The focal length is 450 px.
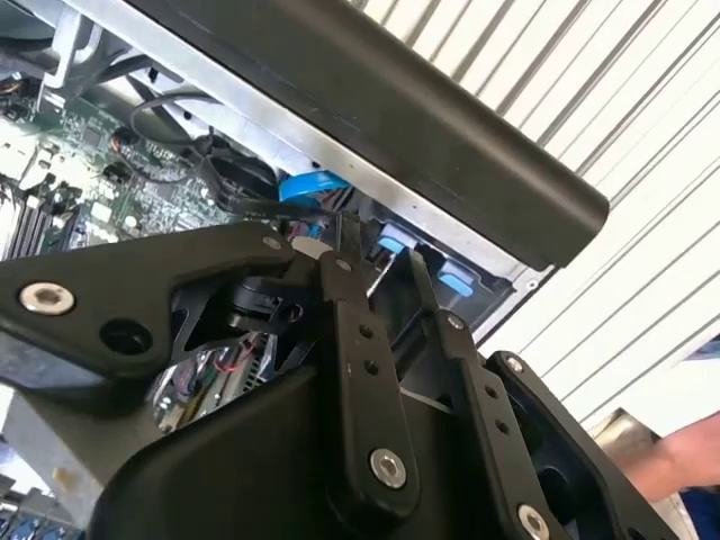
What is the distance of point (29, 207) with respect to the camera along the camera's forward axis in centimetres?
32.8

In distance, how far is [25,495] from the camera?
14.50 inches

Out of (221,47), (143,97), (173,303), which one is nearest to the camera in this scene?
(173,303)

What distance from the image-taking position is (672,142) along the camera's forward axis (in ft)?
1.03

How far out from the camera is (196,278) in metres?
0.09

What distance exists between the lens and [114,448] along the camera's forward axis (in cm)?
6.5

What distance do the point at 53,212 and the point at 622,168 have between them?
0.42 metres

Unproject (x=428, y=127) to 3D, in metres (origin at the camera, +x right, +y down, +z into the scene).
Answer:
(0.024, -0.049, 0.156)

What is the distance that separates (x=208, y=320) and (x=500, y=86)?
0.27 m

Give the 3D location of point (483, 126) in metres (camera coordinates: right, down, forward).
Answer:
(0.045, -0.051, 0.159)

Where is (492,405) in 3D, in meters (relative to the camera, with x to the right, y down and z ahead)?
(0.027, 0.028, 0.090)

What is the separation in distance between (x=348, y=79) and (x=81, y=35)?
9.8 centimetres

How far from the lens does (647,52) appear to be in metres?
0.29

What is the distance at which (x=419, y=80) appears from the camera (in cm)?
15.1

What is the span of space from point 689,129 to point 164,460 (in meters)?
0.38

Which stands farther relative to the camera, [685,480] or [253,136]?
[685,480]

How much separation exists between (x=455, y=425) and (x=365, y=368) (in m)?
0.02

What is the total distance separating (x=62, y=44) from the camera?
153mm

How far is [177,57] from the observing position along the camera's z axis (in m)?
0.15

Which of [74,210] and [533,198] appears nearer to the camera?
[533,198]

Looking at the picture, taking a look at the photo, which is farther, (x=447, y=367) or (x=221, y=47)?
(x=221, y=47)

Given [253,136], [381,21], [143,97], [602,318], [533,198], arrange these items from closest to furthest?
[533,198] < [253,136] < [381,21] < [143,97] < [602,318]

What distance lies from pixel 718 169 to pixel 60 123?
1.553 ft
